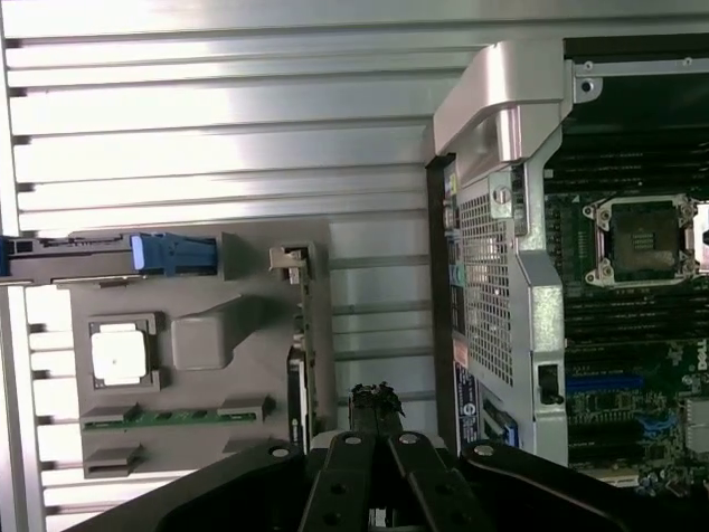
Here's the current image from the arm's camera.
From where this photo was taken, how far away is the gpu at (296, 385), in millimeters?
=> Somewhere near 298 millimeters.
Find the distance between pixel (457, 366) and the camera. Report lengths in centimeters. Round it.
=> Close to 37 centimeters.
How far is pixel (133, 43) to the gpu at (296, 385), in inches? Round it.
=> About 12 inches, straight-line.
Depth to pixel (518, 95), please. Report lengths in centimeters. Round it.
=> 21 centimeters or so.
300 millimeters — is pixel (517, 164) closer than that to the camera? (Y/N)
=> Y
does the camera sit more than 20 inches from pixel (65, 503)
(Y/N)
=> N
